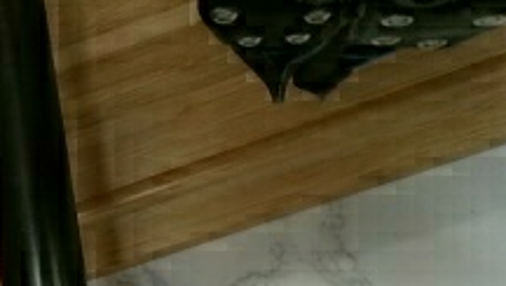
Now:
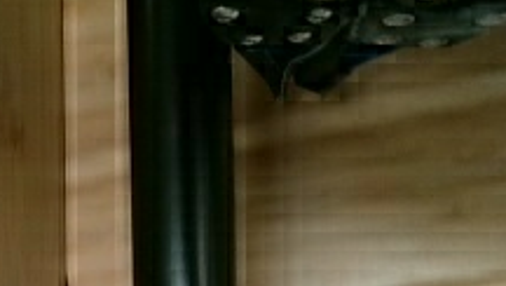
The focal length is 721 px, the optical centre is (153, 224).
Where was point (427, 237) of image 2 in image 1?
[177, 136]
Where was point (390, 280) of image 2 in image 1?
[153, 173]
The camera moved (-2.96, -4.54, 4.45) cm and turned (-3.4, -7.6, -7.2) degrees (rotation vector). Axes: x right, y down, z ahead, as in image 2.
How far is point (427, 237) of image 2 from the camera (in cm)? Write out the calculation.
Same point in image 1: (177, 136)
Lens distortion: small
With the camera's turn undone = (177, 136) rotated by (3.4, 7.6, 7.2) degrees = (288, 101)
Parallax in x = 288 - 427 = -139 px
Pixels from centre = 288 - 153 = 135 px
Depth = (focal length * move right - pixels from centre * move ahead) / parallax = (721 * (-2.96) - 135 * 4.45) / (-139) = (-2134.16 - 600.75) / (-139) = -2734.91 / (-139) = 19.7 cm
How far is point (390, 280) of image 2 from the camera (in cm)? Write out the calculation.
Same point in image 1: (153, 173)
Lens distortion: small
With the camera's turn undone = (153, 173) rotated by (3.4, 7.6, 7.2) degrees = (259, 136)
Parallax in y = 136 - 280 = -144 px
Pixels from centre = 136 - 224 = -88 px
Depth = (focal length * move down - pixels from centre * move ahead) / parallax = (721 * (-4.54) - (-88) * 4.45) / (-144) = (-3273.34 - (-391.6)) / (-144) = -2881.74 / (-144) = 20.0 cm
